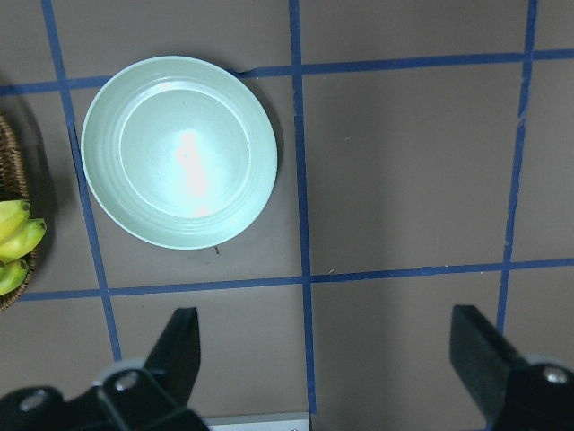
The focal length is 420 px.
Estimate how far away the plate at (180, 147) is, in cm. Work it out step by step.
True size ≈ 19.6 cm
Opposite edges: (82, 153), (276, 153)
Apparent size = 276 - 82 = 194 px
Distance = focal length · true size / apparent size = 420 · 19.6 / 194 = 42.4 cm
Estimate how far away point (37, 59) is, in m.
0.42
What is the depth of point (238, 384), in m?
0.54
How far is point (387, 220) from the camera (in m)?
0.48
